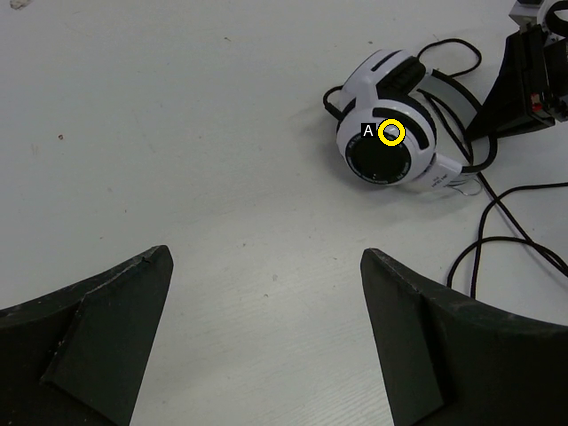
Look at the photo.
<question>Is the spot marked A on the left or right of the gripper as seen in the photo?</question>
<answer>right</answer>
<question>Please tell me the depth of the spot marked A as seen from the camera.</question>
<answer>about 0.324m</answer>
